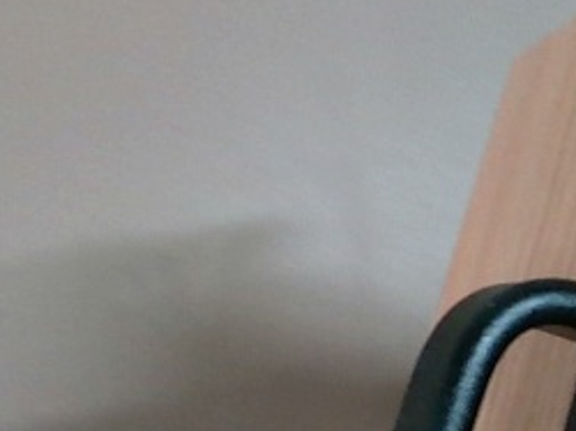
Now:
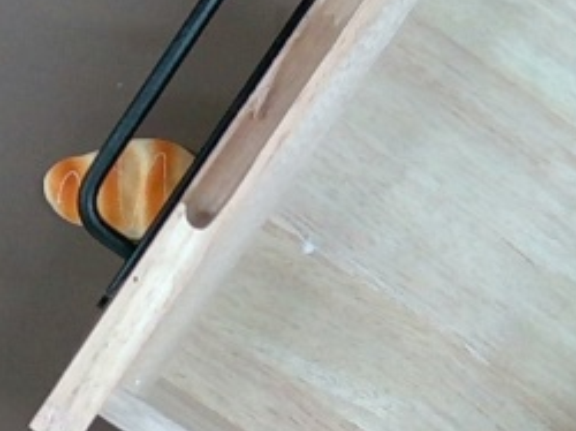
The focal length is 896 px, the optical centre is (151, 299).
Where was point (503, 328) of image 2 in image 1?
out of view
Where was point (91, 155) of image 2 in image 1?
out of view
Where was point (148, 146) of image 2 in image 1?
out of view
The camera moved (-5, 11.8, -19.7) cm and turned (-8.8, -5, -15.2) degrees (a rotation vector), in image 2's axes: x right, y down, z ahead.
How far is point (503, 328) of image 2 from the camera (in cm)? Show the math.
Same point in image 1: out of view, so can't triangulate
Depth: about 38.2 cm
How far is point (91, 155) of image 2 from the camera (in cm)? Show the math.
Same point in image 1: out of view, so can't triangulate
Depth: about 56.2 cm
